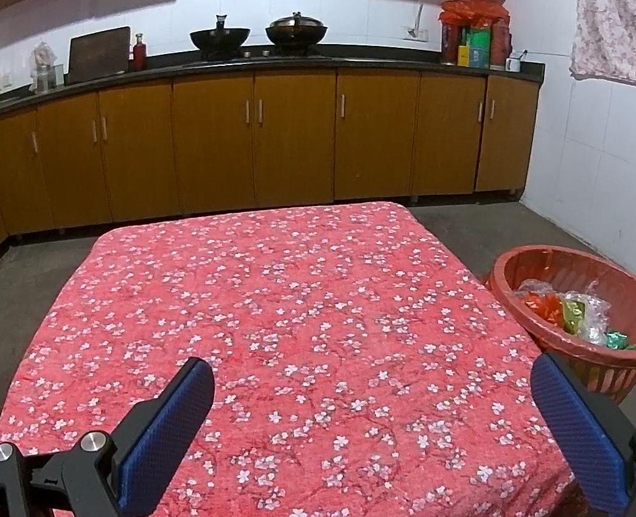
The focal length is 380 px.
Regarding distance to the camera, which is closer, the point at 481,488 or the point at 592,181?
the point at 481,488

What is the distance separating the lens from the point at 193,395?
3.91 inches

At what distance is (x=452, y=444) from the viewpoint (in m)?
0.241

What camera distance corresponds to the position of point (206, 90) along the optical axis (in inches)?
60.05

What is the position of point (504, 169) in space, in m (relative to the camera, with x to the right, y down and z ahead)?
(1.027, -0.499, 1.902)

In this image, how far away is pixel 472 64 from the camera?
1797mm

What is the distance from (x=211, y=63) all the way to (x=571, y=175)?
5.914 ft

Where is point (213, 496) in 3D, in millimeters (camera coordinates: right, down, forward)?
(-74, 154, 209)

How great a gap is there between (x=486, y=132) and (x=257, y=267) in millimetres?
1750

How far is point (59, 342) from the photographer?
0.339m

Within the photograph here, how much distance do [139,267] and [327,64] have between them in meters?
1.408

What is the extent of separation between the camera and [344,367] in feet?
1.046

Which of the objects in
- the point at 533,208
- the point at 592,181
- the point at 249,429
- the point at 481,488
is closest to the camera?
the point at 481,488

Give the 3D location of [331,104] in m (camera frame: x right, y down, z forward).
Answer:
(0.045, -0.696, 1.638)

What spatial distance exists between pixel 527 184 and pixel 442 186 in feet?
1.818

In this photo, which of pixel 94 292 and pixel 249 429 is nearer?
pixel 249 429

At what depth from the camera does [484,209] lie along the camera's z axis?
191.7 cm

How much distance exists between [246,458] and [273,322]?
15.8 centimetres

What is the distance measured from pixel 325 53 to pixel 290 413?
2.146m

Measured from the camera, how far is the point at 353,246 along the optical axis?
0.520 meters

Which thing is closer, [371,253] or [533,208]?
[371,253]

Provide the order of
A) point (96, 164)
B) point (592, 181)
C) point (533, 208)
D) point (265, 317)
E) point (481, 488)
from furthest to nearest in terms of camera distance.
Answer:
1. point (533, 208)
2. point (96, 164)
3. point (592, 181)
4. point (265, 317)
5. point (481, 488)

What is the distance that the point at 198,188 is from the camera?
1729 mm
